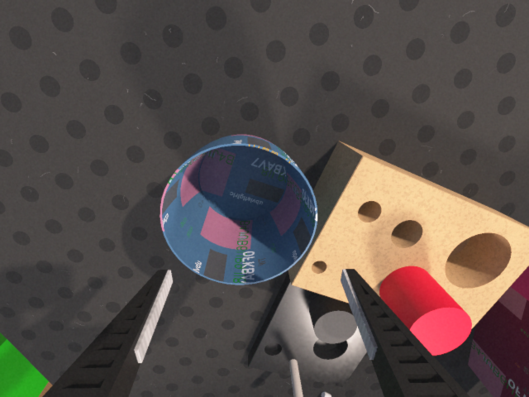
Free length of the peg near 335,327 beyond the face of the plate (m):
0.023
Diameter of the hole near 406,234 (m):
0.022
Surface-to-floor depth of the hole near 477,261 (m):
0.038
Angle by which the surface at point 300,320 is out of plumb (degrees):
90
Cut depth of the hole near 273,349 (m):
0.006
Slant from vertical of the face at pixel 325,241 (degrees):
90
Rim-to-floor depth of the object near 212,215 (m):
0.072
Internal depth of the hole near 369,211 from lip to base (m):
0.021
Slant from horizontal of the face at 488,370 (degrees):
90
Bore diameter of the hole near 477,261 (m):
0.049
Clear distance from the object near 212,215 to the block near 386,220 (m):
0.017
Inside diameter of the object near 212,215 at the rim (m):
0.082
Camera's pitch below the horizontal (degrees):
68
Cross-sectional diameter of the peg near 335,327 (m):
0.038
